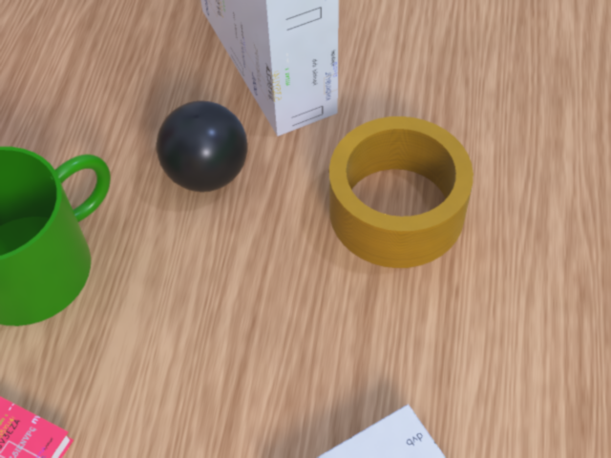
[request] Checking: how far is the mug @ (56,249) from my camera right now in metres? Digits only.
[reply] 0.574
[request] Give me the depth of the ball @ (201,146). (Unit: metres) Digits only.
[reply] 0.619
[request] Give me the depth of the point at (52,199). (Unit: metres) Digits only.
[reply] 0.629
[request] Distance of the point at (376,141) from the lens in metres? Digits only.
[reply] 0.644
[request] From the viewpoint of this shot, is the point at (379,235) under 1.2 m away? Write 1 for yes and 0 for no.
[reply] 1
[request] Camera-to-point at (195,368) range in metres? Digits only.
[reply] 0.591
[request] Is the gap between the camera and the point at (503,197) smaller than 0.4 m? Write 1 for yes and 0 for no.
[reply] 0
